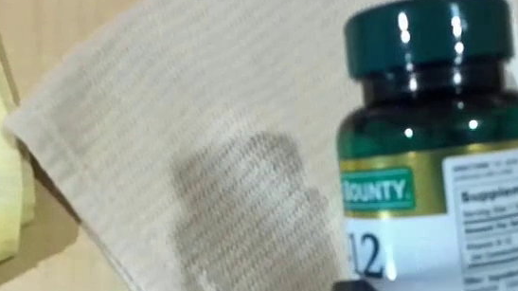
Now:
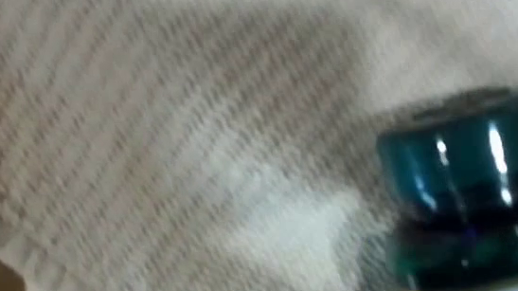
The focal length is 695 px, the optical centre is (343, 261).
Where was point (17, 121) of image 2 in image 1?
[110, 122]
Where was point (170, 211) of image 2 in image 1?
[194, 189]
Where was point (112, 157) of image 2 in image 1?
[164, 150]
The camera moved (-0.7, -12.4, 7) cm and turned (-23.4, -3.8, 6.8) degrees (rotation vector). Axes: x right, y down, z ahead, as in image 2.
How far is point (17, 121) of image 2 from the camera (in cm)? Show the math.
Match in image 1: (110, 122)
Lens distortion: small
With the camera's turn undone = (110, 122) rotated by (23.4, 3.8, -6.8) degrees = (88, -178)
Disparity in y = -178 - 121 = -299 px
Pixels from centre = -178 - 261 = -439 px
Depth = (focal length * move down - pixels from centre * move ahead) / disparity = (695 * (-12.4) - (-439) * 7) / (-299) = (-8618 - (-3073)) / (-299) = -5545 / (-299) = 18.5 cm
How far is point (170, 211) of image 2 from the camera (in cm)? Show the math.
Match in image 1: (194, 189)
Lens distortion: small
With the camera's turn undone = (194, 189) rotated by (23.4, 3.8, -6.8) degrees = (199, -106)
Disparity in y = -106 - 211 = -317 px
Pixels from centre = -106 - 261 = -367 px
Depth = (focal length * move down - pixels from centre * move ahead) / disparity = (695 * (-12.4) - (-367) * 7) / (-317) = (-8618 - (-2569)) / (-317) = -6049 / (-317) = 19.1 cm
